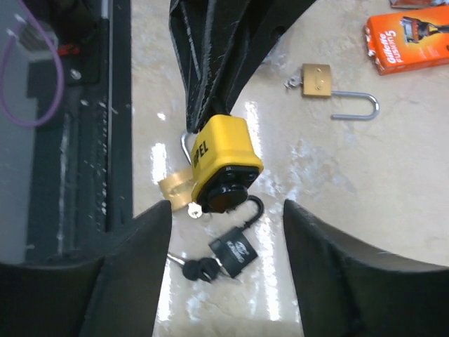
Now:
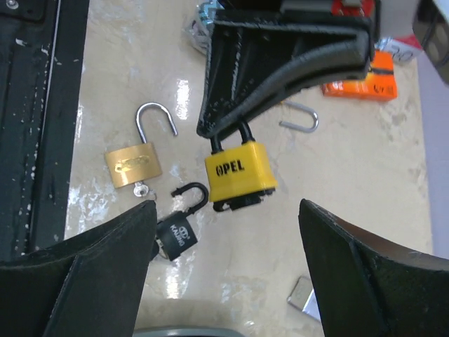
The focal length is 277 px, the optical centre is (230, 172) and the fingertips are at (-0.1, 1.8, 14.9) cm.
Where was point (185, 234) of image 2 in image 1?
[243, 249]
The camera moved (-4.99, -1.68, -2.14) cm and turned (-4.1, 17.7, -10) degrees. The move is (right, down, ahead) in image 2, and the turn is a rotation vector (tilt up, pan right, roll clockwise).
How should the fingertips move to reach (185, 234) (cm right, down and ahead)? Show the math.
Same point in image 1: (243, 249)
Lens distortion: small
With the camera's turn undone = (243, 249) rotated by (4.1, -17.7, 10) degrees = (144, 224)
Parallax in x = 144 - 185 = -41 px
Pixels from centre = 144 - 230 = -86 px
Depth = (focal length × move right - pixels from centre × move ahead) / parallax = (277 × (-4.99) - (-86) × (-2.14)) / (-41) = (-1382.23 - 184.04) / (-41) = -1566.27 / (-41) = 38.2 cm
Right of the camera = (x - centre x) × depth / focal length = (185 - 230) × 38.2 / 277 = -6.2 cm
Down from the camera = (y - centre y) × depth / focal length = (234 - 172) × 38.2 / 277 = 8.6 cm
From the fingertips = (right, down, depth) - fingertips = (-6.2, 8.6, 38.2) - (-0.1, 1.8, 14.9) = (-6.1, 6.8, 23.3) cm
Is that point where the fingertips would close? no
